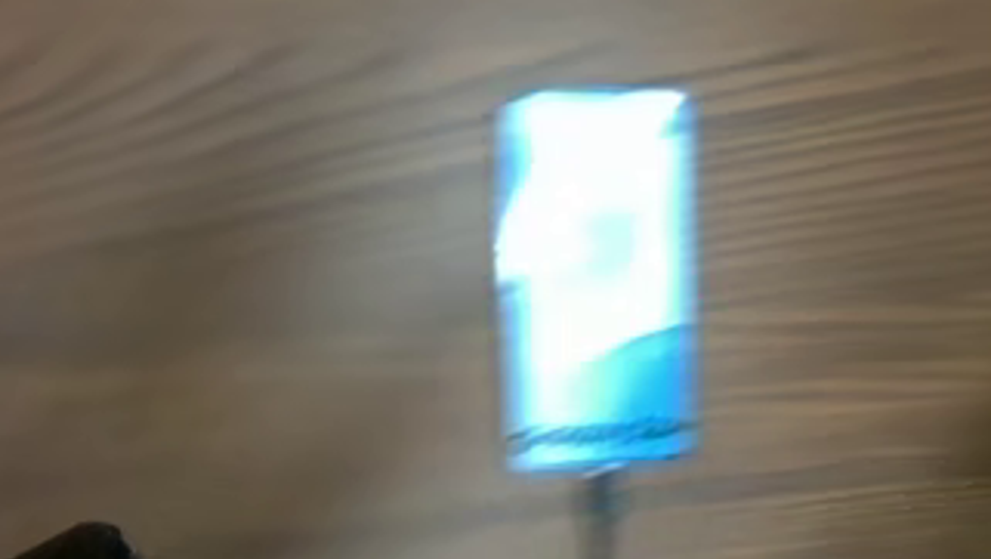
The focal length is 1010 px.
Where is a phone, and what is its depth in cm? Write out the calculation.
Location: (591, 162)
Edge pixels: (592, 91), (599, 471)
Apparent size = √((599 − 592)² + (471 − 91)²) = 380 px
Physical size ≈ 16.1 cm
Depth = focal length × physical size / apparent size = 1010 × 16.1 / 380 = 42.8 cm
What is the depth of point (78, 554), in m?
0.087
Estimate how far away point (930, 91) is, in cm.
48.1
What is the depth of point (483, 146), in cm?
42.2
